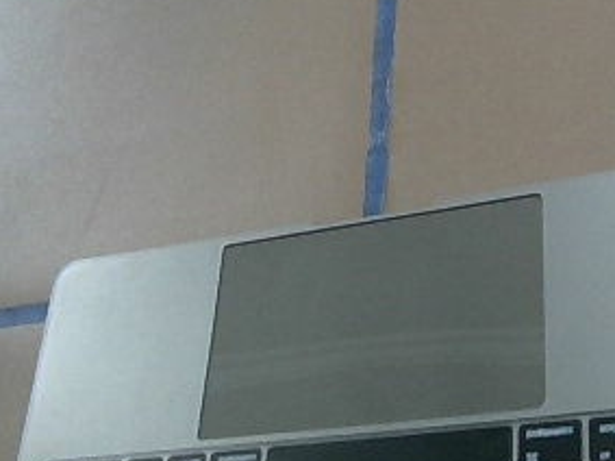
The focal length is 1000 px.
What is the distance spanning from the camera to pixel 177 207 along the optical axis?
0.462 meters

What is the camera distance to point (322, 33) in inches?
18.78

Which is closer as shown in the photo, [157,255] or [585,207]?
[585,207]

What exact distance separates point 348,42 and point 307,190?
0.078m

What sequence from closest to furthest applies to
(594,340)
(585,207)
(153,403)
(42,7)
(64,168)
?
(594,340)
(585,207)
(153,403)
(64,168)
(42,7)

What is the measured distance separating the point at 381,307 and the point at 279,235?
2.47 inches

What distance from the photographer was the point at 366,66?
0.454 metres

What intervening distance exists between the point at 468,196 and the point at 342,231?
0.053 metres

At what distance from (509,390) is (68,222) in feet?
0.801

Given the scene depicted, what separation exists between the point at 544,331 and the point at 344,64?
17.5 cm

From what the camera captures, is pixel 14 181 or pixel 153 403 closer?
pixel 153 403

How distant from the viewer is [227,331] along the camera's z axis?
40.4cm

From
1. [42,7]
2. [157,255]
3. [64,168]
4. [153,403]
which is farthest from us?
[42,7]

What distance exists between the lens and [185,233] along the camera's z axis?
453mm

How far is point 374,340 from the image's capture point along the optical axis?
0.370 metres

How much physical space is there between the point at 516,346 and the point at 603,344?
0.100 ft

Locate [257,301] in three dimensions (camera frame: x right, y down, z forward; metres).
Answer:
(-0.020, 0.028, 0.405)

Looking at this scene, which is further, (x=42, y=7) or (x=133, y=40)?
(x=42, y=7)

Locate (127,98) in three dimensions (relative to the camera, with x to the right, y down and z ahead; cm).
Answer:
(-8.8, -6.4, 51.6)

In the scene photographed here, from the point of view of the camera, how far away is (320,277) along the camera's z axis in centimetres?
39.6

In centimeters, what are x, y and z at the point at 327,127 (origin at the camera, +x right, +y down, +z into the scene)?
(0.9, -4.5, 44.6)

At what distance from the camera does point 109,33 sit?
54.9cm

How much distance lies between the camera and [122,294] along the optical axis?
43.9 cm
